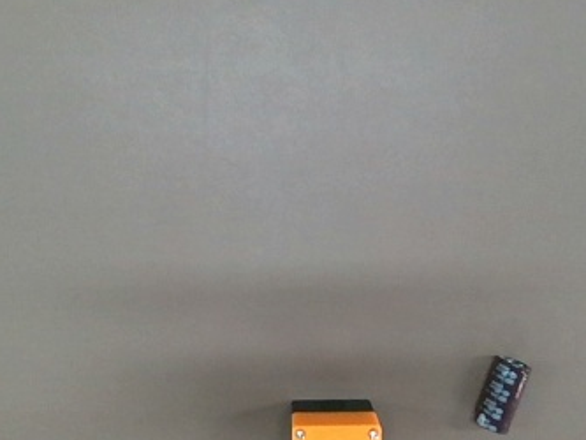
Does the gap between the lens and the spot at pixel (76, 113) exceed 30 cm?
Yes

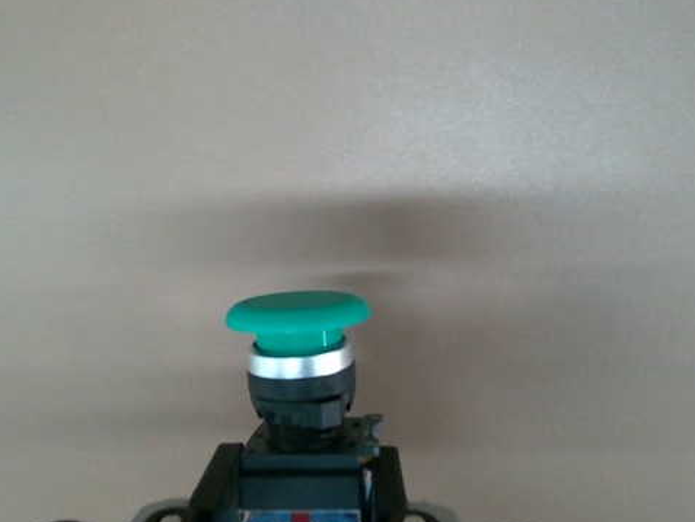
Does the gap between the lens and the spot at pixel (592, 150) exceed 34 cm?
No

